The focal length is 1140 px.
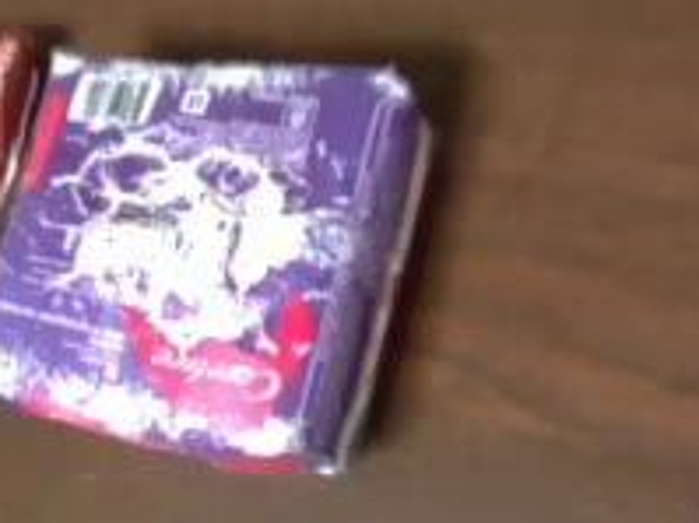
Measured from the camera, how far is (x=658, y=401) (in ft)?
1.154

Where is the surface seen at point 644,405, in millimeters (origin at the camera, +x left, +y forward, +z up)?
(-80, 353, -40)

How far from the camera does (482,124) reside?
0.389 metres

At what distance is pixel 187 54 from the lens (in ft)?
1.411

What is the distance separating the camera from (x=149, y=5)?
44.2cm

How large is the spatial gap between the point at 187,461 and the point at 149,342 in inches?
2.68

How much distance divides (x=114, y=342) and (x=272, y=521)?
0.083 m

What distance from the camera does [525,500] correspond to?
35.4 cm

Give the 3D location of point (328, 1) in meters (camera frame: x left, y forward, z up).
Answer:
(0.009, 0.418, 0.094)

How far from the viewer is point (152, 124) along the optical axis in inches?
13.87

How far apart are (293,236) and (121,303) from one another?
0.183 feet

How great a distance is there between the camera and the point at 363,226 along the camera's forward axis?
334mm

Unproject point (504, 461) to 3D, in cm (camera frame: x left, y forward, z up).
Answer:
(-4.3, 35.9, -5.9)

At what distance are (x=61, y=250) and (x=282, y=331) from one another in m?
0.077

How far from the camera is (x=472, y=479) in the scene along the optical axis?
36.0 cm

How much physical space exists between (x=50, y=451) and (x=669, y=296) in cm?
20.9

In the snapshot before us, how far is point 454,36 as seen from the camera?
400 millimetres
